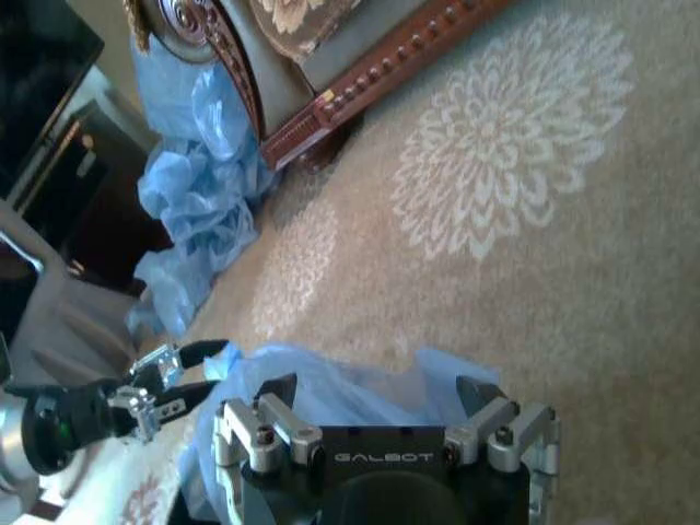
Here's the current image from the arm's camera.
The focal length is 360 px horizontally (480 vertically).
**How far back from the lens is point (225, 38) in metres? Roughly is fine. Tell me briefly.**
0.9 m.

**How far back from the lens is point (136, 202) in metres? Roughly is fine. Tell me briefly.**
2.0 m.

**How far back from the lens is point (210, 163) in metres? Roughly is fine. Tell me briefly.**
1.2 m.

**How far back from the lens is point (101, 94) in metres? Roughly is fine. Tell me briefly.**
2.1 m.

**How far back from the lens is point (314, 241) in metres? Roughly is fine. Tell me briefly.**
1.0 m.

